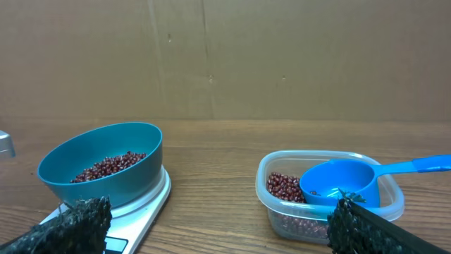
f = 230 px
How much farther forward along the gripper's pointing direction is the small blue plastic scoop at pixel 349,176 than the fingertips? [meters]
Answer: 0.18 meters.
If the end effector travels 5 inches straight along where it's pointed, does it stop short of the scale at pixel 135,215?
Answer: Yes.
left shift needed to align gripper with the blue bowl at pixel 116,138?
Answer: Yes.
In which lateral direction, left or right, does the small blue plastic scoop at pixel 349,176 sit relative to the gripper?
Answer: Right.
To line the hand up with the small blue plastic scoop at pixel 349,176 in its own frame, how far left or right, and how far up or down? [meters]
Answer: Right 0.17 meters, then down 0.11 meters.
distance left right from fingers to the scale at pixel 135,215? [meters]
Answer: Left 0.12 meters.
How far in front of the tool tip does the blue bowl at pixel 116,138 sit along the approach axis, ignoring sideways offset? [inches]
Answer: 11 inches.
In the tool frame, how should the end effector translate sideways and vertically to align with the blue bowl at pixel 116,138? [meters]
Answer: Left 0.19 meters, then down 0.12 meters.
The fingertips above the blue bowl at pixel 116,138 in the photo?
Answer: No.
